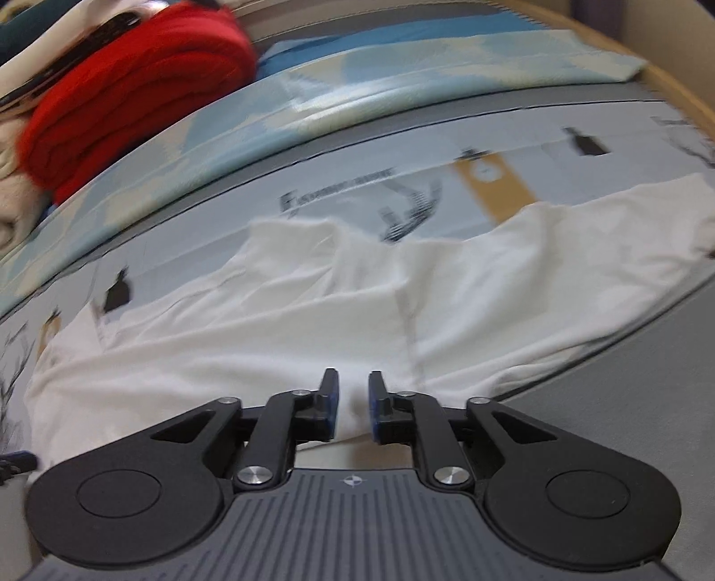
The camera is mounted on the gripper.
If I drew a straight line from point <127, 69> to point <310, 379>, how long would it be? Give it in metres. Roughly is fine.
0.63m.
How far does the camera sit from point <181, 426>? Give it in metres. Roughly is fine.
0.07m.
For point <135, 92> and point <620, 183>, whose distance to the camera is larger?
Point <135, 92>.
quick check: point <127, 69> or point <310, 379> closer to cam?
Point <310, 379>.
